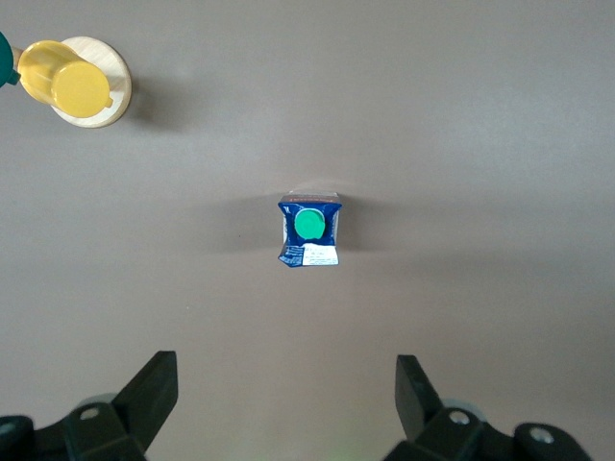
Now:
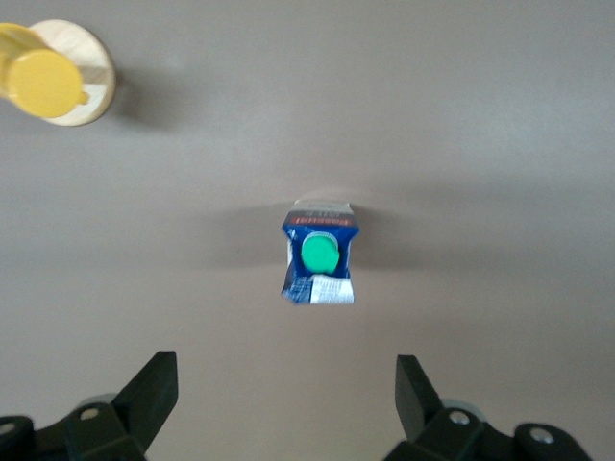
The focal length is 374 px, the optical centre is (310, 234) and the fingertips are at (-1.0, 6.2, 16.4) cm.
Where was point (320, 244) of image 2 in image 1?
[309, 216]
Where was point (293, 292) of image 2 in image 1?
[288, 256]
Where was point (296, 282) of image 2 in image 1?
[290, 249]
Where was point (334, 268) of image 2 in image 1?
[321, 235]
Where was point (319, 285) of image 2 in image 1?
[309, 252]
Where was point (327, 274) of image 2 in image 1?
[315, 242]
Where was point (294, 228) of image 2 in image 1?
[288, 205]
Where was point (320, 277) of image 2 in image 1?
[310, 245]
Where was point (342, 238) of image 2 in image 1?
[328, 212]
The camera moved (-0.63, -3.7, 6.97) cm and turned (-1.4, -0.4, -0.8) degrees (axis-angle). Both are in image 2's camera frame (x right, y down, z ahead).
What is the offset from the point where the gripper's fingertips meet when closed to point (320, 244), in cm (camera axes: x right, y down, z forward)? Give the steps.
In image 1: (309, 216)
Lens distortion: small
Without the rotation = (309, 216) rotated by (1.4, 0.4, 0.8) degrees = (312, 207)
Disparity in y = 207 − 244 = -37 px
Pixels from centre = 207 − 234 = -27 px
Depth = (focal length × move down − pixels from centre × move ahead) ÷ disparity = (374 × (-3.7) − (-27) × 6.97) ÷ (-37) = (-1383.8 − (-188.19)) ÷ (-37) = -1195.61 ÷ (-37) = 32.3 cm
Right of the camera = (x − centre x) × depth ÷ focal length = (320 − 310) × 32.3 ÷ 374 = 0.9 cm
Down from the camera = (y − centre y) × depth ÷ focal length = (244 − 234) × 32.3 ÷ 374 = 0.9 cm
Offset = (right, down, depth) − fingertips = (0.9, 0.9, 32.3) − (-1.0, 6.2, 16.4) = (1.9, -5.3, 15.9) cm
Between the fingers? no
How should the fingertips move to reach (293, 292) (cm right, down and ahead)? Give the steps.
In image 1: (288, 256)
Lens distortion: small
Without the rotation = (288, 256) rotated by (1.4, 0.4, 0.8) degrees = (290, 247)
Disparity in y = 247 − 292 = -45 px
Pixels from centre = 247 − 234 = 13 px
Depth = (focal length × move down − pixels from centre × move ahead) ÷ disparity = (374 × (-3.7) − 13 × 6.97) ÷ (-45) = (-1383.8 − 90.61) ÷ (-45) = -1474.41 ÷ (-45) = 32.8 cm
Right of the camera = (x − centre x) × depth ÷ focal length = (293 − 310) × 32.8 ÷ 374 = -1.5 cm
Down from the camera = (y − centre y) × depth ÷ focal length = (292 − 234) × 32.8 ÷ 374 = 5.1 cm
Offset = (right, down, depth) − fingertips = (-1.5, 5.1, 32.8) − (-1.0, 6.2, 16.4) = (-0.5, -1.1, 16.4) cm
Between the fingers? no
